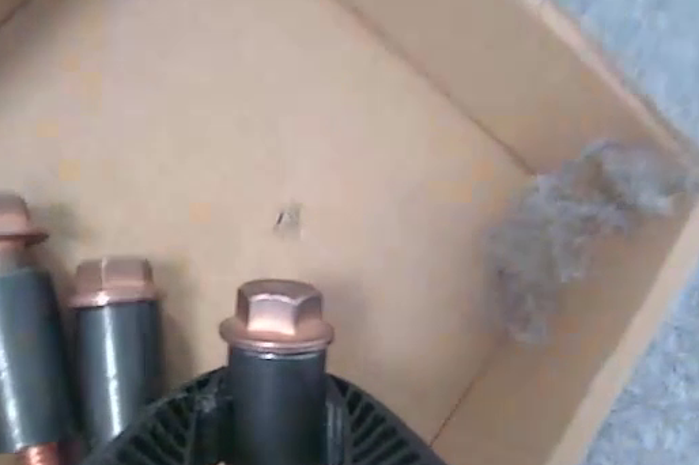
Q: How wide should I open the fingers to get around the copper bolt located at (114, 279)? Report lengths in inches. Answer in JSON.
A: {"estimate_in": 0.6}
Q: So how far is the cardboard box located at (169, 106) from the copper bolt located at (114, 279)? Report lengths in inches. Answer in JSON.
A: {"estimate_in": 1.9}
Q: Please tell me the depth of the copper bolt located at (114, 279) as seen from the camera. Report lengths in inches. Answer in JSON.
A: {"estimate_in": 4.7}
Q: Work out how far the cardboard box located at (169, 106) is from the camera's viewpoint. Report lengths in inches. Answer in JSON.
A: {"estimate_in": 5.7}
